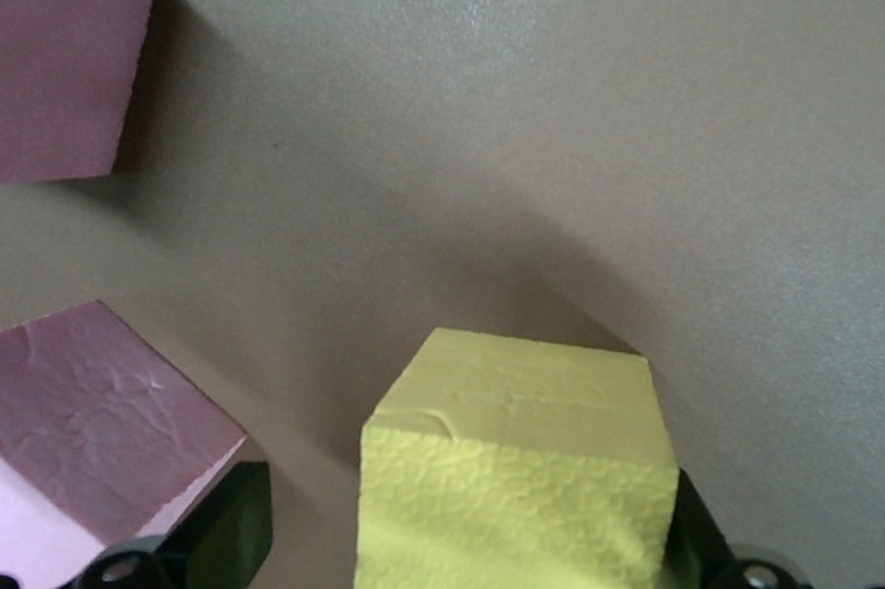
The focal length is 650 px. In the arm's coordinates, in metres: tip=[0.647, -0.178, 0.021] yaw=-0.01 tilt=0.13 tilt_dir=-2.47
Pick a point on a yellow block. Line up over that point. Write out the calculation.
Yellow block: at (515, 511)
Where the gripper would land: (462, 501)
Offset right in the image ≈ 0.018 m
Offset up in the image ≈ 0.021 m
Image right, in the arm's axes = (cos(yaw), sin(yaw)) = (cos(-0.01), sin(-0.01)) = (1.000, -0.010)
Image up, in the arm's axes = (-sin(yaw), cos(yaw)) = (0.010, 1.000)
Move = offset right * image right + offset up * image up = 0.018 * (1.000, -0.010) + 0.021 * (0.010, 1.000) = (0.018, 0.021) m
Target = tip + move = (0.647, -0.178) + (0.018, 0.021) = (0.665, -0.157) m
Distance to move = sqrt(0.018^2 + 0.021^2) = 0.028 m
Already lined up (within 0.02 m)? 0.028 >= 0.02, so no
